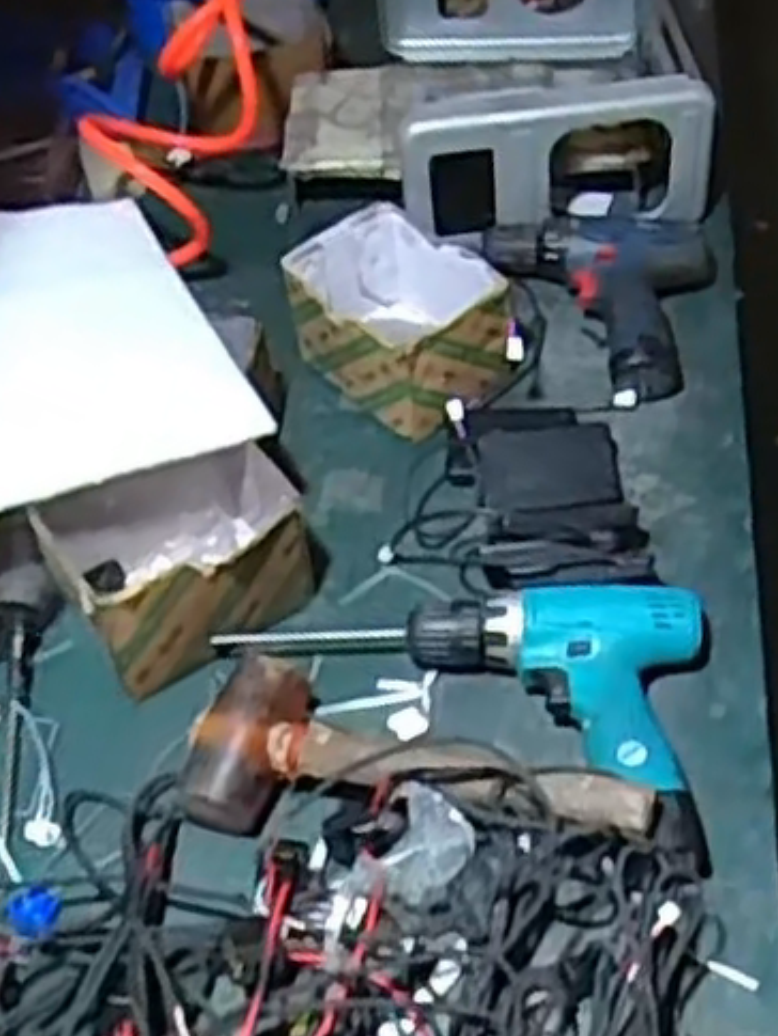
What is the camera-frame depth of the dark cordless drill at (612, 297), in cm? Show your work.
Opposite edges: (470, 245), (711, 246)
Physical span across the line of sight ≈ 19.2 cm
Span in the image = √((711 - 470)² + (246 - 245)²) = 241 px
Focal length ≈ 1390 px
Distance = focal length × physical span / span in the image = 1390 × 19.2 / 241 = 110.7 cm
